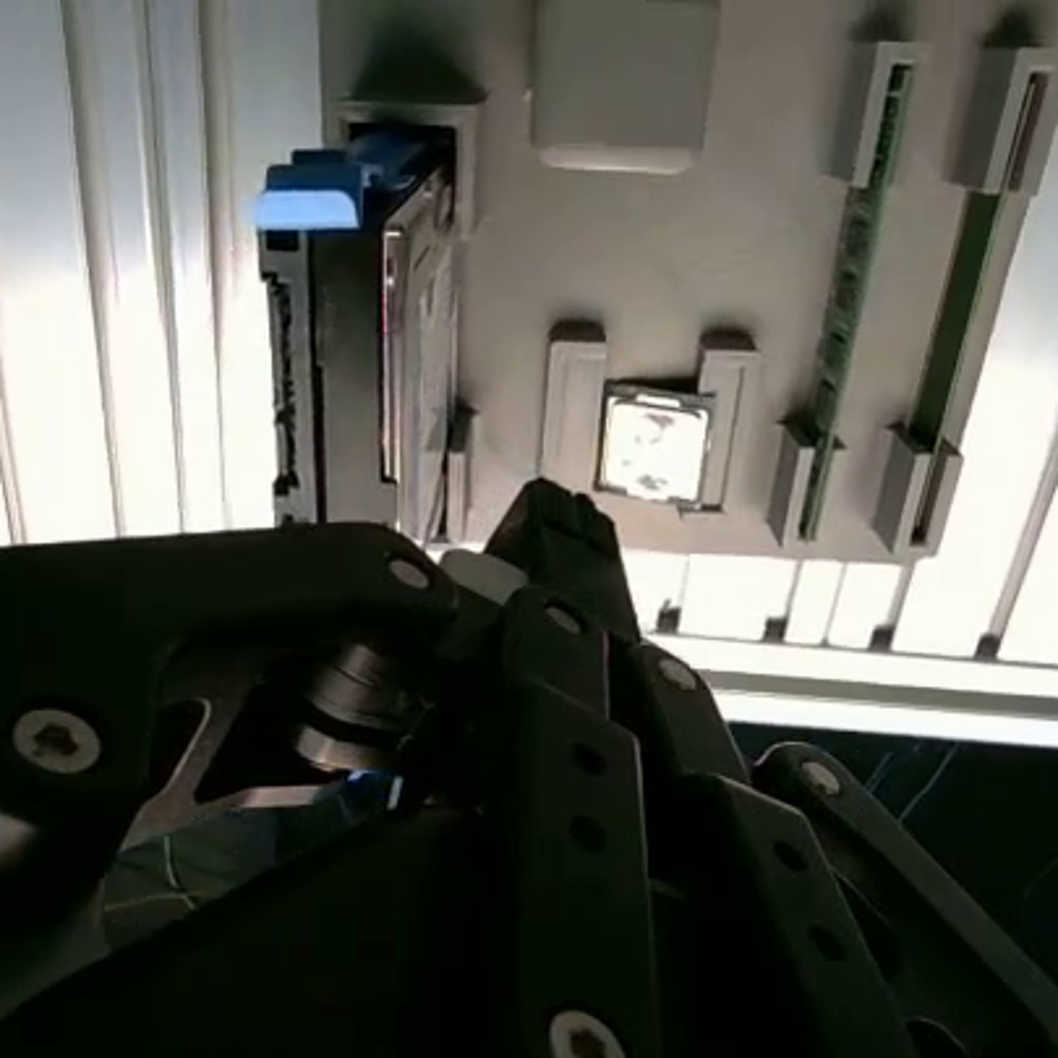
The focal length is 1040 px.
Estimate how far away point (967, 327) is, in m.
0.305
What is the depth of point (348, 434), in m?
0.190
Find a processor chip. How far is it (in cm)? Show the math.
Location: (651, 429)
Endpoints: (647, 500), (660, 394)
Apparent span = sqrt((660 - 647)^2 + (500 - 394)^2) = 107 px
Actual span ≈ 3.5 cm
Depth = focal length * actual span / apparent span = 1040 * 3.5 / 107 = 34.0 cm
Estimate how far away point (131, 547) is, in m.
0.096
